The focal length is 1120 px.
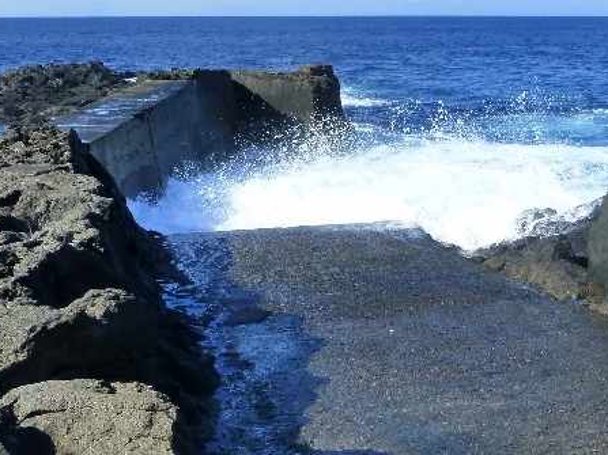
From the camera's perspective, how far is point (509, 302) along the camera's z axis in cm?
847

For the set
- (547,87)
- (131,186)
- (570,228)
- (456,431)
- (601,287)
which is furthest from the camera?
(547,87)

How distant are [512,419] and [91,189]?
12.2 feet

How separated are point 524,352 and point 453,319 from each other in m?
0.88

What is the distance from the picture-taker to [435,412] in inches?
245

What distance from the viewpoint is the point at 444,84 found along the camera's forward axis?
33.5m

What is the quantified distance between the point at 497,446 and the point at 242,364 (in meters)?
2.00

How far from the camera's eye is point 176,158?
50.8ft

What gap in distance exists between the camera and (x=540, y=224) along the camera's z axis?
35.5 ft

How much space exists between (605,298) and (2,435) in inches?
218

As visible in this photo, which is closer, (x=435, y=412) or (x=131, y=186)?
(x=435, y=412)

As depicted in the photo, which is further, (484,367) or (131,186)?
(131,186)

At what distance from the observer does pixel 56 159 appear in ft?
32.4

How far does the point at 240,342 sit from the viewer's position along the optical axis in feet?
25.0

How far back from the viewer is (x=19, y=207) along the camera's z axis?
793 centimetres

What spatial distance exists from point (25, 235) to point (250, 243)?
3557 mm

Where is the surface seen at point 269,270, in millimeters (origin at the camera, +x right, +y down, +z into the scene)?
(-282, 365, 9393)

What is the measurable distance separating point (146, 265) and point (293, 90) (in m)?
11.1

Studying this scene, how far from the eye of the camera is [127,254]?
8.65 meters

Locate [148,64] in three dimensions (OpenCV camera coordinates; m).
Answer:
(-6.53, -6.91, 47.82)

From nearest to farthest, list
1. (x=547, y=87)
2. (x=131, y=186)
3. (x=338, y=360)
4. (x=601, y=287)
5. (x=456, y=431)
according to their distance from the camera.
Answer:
(x=456, y=431)
(x=338, y=360)
(x=601, y=287)
(x=131, y=186)
(x=547, y=87)

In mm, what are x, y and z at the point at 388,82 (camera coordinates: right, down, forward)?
(2645, -4563, 34869)

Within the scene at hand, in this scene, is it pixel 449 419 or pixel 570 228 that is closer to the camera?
pixel 449 419
